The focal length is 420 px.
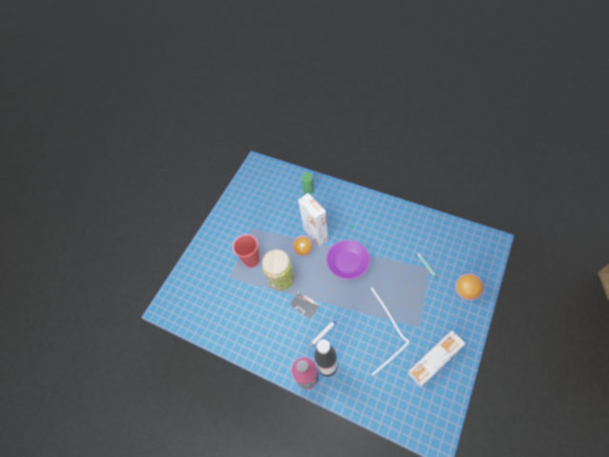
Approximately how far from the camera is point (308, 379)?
1.125 m

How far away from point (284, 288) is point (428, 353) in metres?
0.475

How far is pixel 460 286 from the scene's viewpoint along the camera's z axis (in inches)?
50.07

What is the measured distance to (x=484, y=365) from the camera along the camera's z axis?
1.949 m

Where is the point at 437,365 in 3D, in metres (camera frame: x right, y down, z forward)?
(0.372, 0.382, 1.185)

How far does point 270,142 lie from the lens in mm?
2747

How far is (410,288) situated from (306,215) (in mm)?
402

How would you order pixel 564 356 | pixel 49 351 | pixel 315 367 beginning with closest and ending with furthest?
1. pixel 315 367
2. pixel 564 356
3. pixel 49 351

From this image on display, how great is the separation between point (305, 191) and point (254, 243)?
11.56 inches

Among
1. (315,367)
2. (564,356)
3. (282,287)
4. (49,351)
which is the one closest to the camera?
(315,367)

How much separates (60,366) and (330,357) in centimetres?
169.8

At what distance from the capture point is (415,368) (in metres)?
1.185

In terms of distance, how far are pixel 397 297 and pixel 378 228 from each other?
257mm

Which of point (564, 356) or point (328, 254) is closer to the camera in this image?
point (328, 254)

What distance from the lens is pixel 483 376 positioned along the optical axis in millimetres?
1925

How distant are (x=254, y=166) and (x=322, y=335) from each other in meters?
0.719

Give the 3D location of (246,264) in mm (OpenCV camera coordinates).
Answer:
(-190, 118, 1395)

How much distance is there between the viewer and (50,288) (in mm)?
2358

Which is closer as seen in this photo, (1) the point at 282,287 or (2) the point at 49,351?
(1) the point at 282,287

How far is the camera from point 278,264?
1276mm

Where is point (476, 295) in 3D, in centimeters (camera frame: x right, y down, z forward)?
(51.0, 19.9, 125.7)

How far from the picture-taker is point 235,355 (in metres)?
1.286
